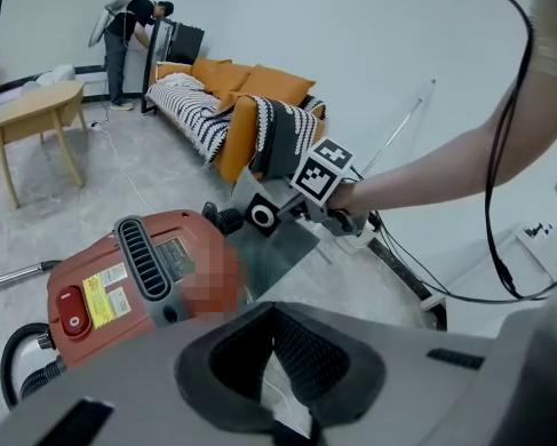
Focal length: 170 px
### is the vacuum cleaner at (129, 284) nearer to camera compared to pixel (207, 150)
Yes

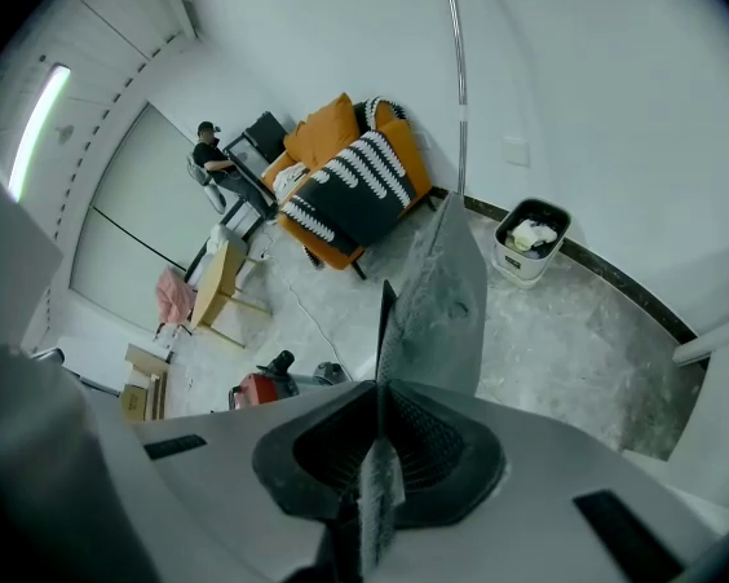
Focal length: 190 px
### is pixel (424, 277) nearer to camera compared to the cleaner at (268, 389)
Yes

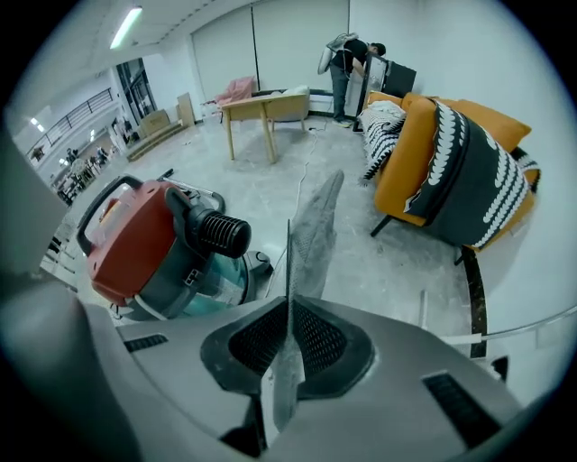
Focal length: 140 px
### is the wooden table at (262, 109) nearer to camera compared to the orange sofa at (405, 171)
No

